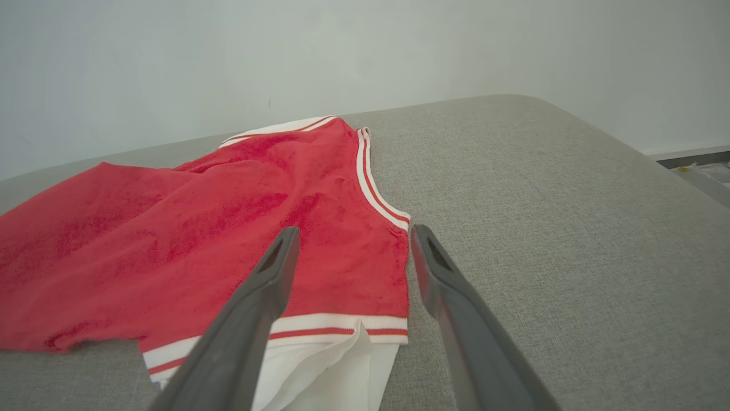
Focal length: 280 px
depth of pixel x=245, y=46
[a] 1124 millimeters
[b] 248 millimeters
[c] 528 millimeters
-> c
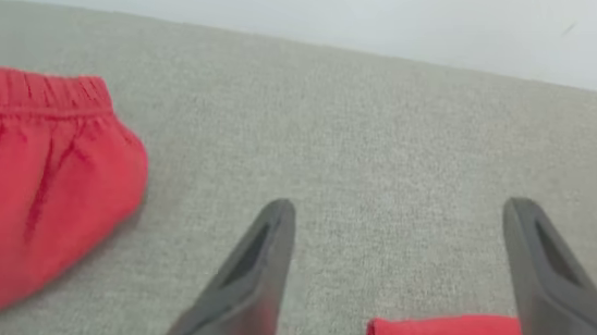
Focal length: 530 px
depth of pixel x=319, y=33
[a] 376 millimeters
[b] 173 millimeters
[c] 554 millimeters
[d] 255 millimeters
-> c
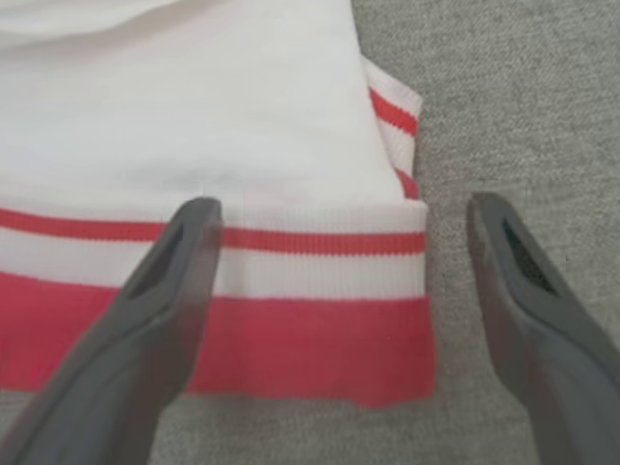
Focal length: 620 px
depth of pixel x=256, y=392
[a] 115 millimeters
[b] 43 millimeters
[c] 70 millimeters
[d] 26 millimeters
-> a
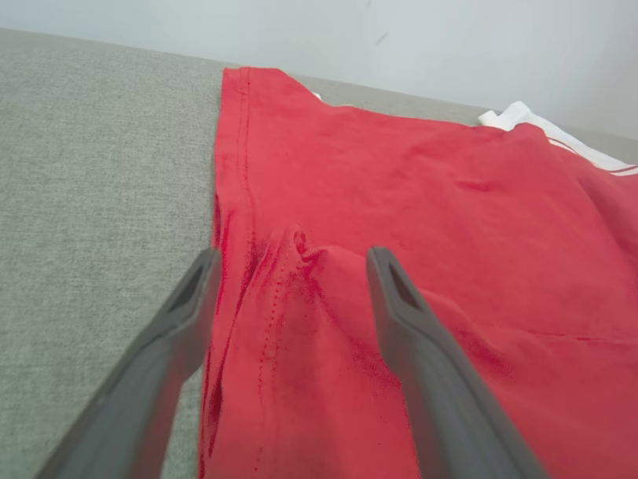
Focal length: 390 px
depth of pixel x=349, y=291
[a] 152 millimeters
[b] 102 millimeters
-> a
